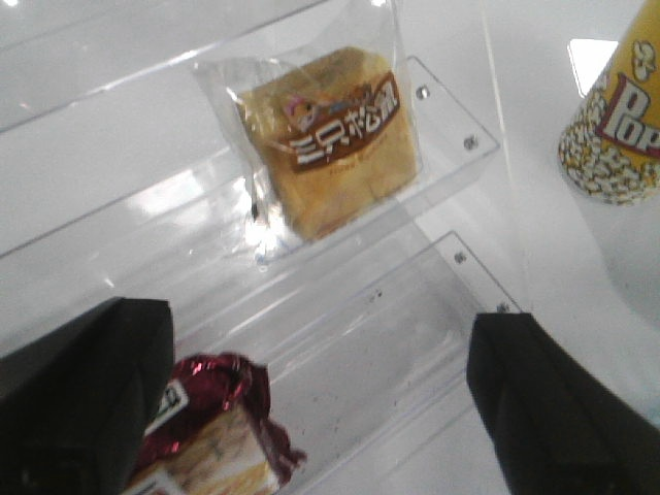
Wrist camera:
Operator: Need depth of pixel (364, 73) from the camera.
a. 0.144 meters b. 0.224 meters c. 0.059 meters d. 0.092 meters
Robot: b.
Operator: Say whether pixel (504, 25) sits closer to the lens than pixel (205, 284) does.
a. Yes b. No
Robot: b.
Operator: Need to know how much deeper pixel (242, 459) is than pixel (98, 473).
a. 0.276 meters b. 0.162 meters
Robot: b.
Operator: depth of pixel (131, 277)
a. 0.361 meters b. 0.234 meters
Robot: a.
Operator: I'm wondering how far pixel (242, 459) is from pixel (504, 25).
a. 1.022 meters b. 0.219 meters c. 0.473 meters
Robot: c.
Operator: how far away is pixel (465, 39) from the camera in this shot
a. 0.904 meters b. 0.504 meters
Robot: b.
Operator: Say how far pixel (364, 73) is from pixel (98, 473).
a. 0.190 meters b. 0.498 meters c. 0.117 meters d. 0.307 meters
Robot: a.
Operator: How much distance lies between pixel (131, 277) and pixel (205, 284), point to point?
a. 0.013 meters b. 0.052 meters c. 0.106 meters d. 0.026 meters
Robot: b.
